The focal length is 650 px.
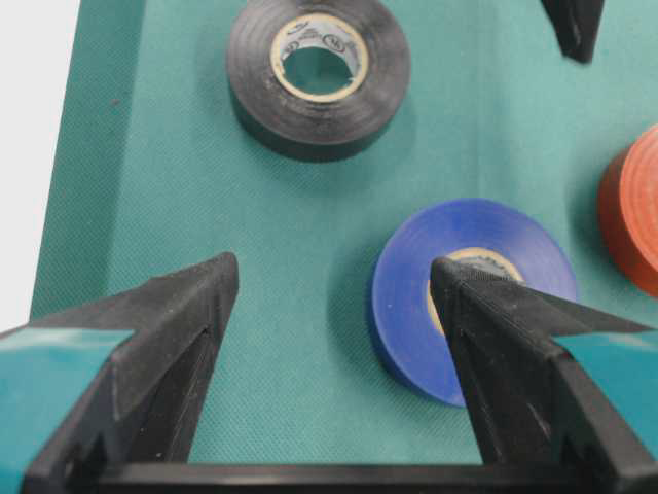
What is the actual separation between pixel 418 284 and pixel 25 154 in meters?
0.136

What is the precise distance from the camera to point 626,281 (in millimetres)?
255

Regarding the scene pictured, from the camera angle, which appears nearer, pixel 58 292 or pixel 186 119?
pixel 58 292

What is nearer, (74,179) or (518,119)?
(74,179)

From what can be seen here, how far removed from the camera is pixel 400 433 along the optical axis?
9.05 inches

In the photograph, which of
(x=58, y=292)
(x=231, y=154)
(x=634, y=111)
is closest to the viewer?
(x=58, y=292)

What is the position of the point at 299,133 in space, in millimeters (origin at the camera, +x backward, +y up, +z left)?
(-236, 40, 7)

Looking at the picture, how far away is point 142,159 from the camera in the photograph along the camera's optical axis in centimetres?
24.5

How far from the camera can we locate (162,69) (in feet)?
0.840

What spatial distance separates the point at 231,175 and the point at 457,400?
0.378 feet

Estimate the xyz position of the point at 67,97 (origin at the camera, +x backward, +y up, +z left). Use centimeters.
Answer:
(-24.8, 5.5, 9.5)

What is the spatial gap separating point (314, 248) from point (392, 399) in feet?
0.202

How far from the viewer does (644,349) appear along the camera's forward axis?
9.4 centimetres

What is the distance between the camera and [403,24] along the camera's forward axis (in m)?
0.274

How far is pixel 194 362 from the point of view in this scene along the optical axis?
0.140m

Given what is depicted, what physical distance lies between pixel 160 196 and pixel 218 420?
3.30 inches

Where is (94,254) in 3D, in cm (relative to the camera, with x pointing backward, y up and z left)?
(-23.4, -0.4, 8.0)

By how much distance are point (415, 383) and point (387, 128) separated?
98 mm

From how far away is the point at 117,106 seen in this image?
25.0 cm

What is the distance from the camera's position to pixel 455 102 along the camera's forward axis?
267mm

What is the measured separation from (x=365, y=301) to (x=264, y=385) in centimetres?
4.8

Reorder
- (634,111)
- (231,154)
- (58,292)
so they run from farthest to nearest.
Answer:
(634,111) > (231,154) > (58,292)

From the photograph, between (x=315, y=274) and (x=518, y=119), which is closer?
(x=315, y=274)
